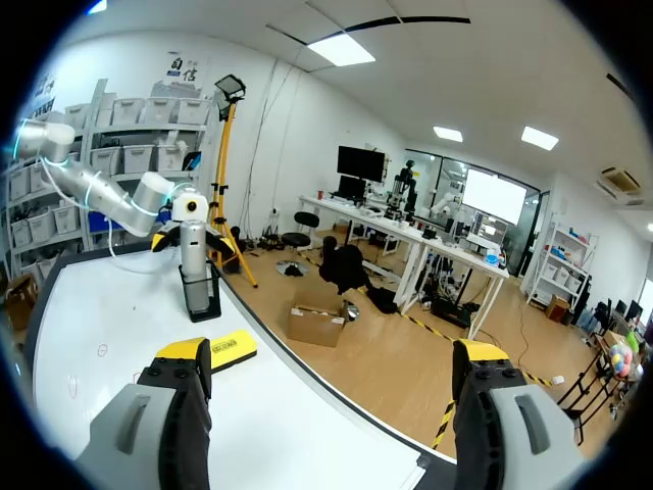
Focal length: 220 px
Query: Tell me which of the surface at <349, 113> and the probe at <192, 250> is more distant from the lens.
Result: The surface at <349, 113> is farther.
Query: Could you tell me how far apart the surface at <228, 398> and the eraser at <232, 348> really are? (Unit: feet)
Result: About 0.3 feet.
Query: which one is more distant the surface at <425, 342> or the eraser at <232, 348>
Result: The surface at <425, 342> is further away.
Query: What's the distance between the probe at <192, 250> and the surface at <399, 358>? (Unit: feet)
Result: Straight line: 4.9 feet.
Query: Need to know how much deeper the surface at <419, 193> is than the surface at <339, 91>. (Unit: feet)
Result: I'd say 7.8 feet.
Query: does the surface at <365, 219> sit further than 20 feet away from the lens
True or false?
Result: False.
Query: Compute the depth of the surface at <228, 398> in camera coordinates. (Unit: feet)
Result: It's roughly 0.8 feet from the lens.
